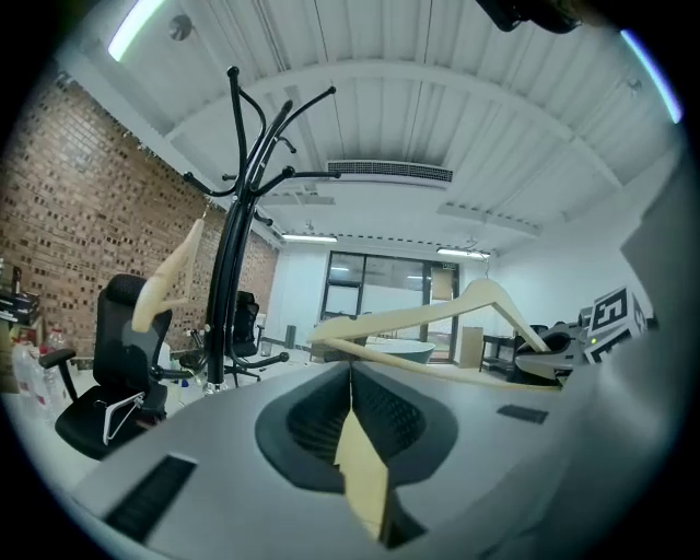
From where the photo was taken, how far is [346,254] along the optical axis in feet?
21.821

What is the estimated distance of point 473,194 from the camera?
9.645ft

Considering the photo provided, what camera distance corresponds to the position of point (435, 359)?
5.417 m

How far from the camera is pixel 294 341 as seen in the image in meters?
5.663

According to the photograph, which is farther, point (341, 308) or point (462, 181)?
point (341, 308)

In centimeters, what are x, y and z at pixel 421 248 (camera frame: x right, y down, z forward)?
(242.8, -81.3, 577.9)

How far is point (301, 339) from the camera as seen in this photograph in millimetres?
5689

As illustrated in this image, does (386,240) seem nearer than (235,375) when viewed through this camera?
No

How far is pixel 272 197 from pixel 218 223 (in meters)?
1.528

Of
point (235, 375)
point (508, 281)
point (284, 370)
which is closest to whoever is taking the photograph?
point (235, 375)

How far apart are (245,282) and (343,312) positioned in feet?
11.608

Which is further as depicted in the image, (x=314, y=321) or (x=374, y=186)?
(x=314, y=321)

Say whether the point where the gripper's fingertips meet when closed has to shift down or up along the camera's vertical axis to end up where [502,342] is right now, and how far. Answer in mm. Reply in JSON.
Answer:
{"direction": "down", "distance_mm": 2075}

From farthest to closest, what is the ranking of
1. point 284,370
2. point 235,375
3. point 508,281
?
point 508,281 → point 284,370 → point 235,375

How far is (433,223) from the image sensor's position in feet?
14.273

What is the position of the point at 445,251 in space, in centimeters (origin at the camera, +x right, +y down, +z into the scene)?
(268.1, -59.6, 454.6)

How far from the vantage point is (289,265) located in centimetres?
634.0

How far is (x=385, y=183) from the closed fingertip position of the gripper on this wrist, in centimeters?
296.0

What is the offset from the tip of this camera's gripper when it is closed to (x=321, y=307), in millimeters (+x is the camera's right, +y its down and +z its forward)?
(-1242, 1298, 5888)

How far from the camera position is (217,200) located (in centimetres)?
306.7

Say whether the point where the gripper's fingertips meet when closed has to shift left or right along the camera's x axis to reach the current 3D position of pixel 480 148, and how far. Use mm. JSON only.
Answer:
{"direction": "right", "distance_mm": 1965}

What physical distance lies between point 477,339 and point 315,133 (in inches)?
281.06

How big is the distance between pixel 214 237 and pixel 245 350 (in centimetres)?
270.6

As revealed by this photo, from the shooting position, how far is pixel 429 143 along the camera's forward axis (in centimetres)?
208.4

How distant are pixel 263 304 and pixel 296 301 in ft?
4.085

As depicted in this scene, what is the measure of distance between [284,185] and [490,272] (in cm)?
744.4

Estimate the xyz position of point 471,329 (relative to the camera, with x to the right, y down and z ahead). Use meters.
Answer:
(4.063, 2.034, 4.916)
